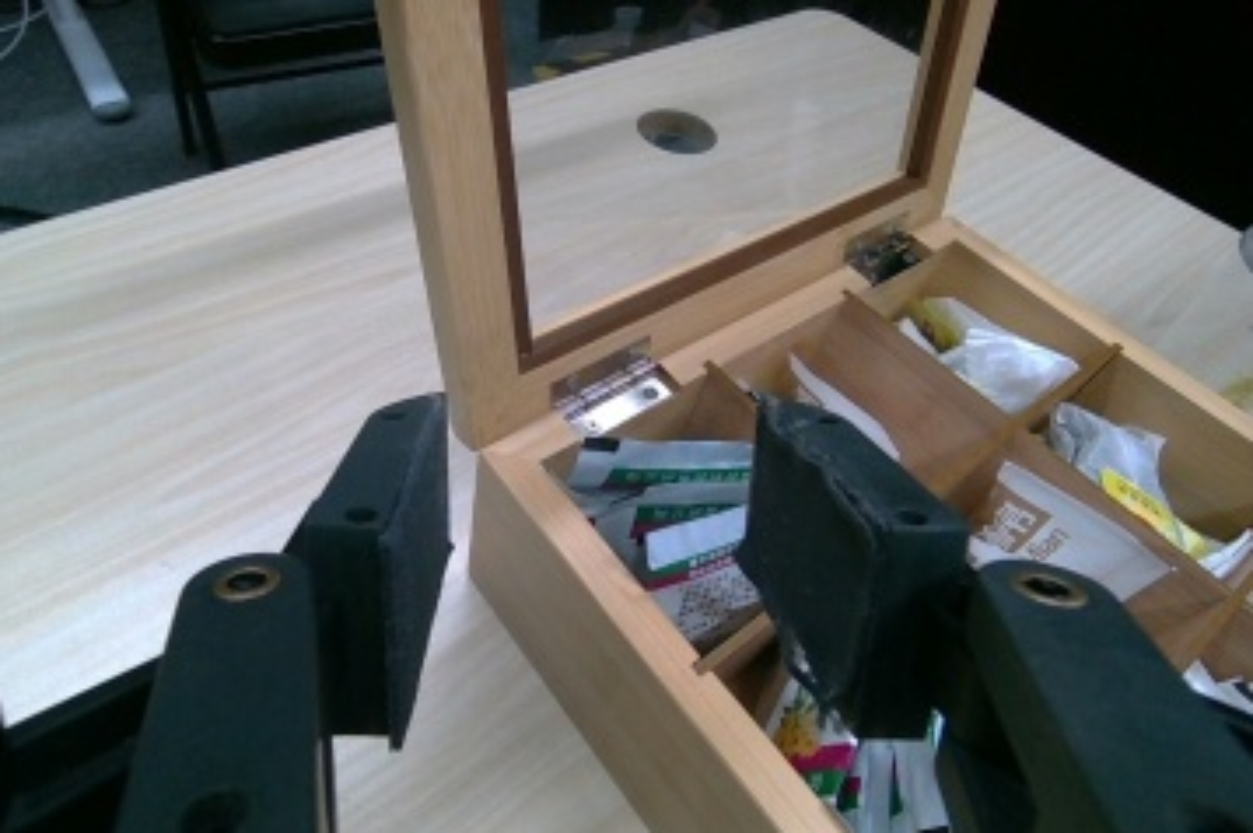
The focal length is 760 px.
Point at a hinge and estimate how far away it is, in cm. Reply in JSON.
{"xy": [603, 393], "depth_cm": 22.8}
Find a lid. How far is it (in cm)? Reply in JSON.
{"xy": [649, 190], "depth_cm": 22.4}
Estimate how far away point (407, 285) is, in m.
0.354
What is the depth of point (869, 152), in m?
0.275
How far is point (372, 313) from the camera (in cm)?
34.1
